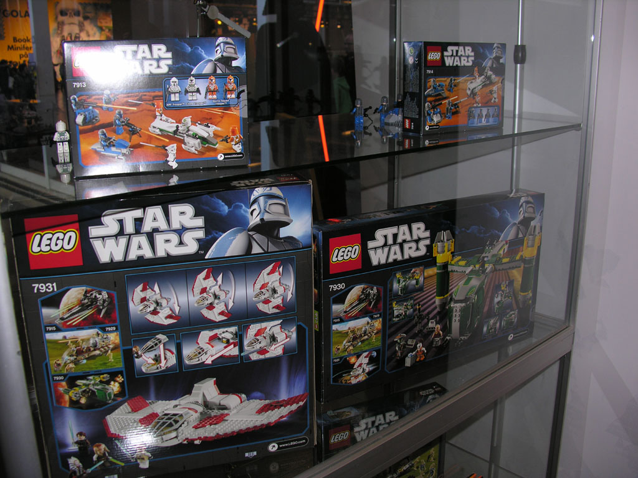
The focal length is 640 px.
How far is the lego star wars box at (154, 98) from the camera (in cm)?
71.5
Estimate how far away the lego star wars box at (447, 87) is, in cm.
107.9
